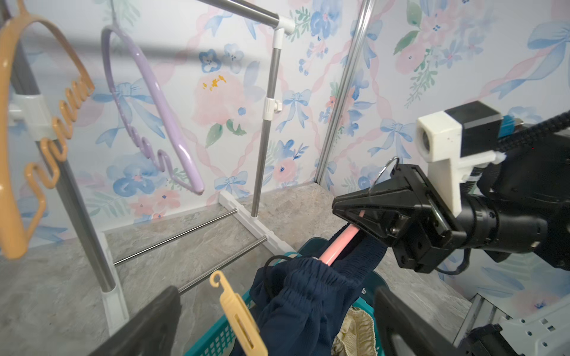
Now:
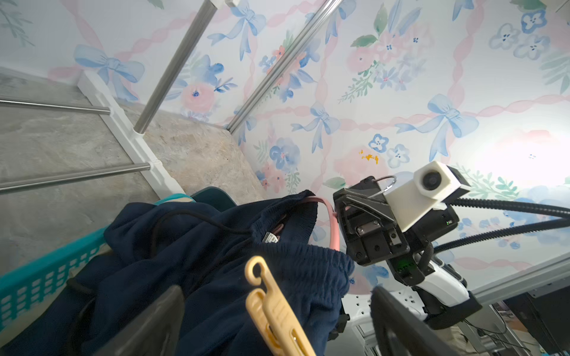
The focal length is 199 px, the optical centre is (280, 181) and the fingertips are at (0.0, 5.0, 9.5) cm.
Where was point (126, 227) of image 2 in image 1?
[259, 286]
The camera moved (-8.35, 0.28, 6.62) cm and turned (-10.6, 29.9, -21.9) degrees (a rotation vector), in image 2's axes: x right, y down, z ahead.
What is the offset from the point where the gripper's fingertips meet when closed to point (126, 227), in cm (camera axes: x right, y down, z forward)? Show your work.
Same point in image 1: (259, 286)
Lens distortion: small, but non-square pixels can throw off triangulation
Depth: about 26.2 cm
Right of the camera: about -20.3 cm
Down from the camera: about 5.6 cm
Offset = (right, down, depth) - fingertips = (-20.3, 5.6, 26.2) - (0.0, 5.0, 9.5) = (-20.3, 0.6, 16.7) cm
Would closing now pinch that exact spot? no
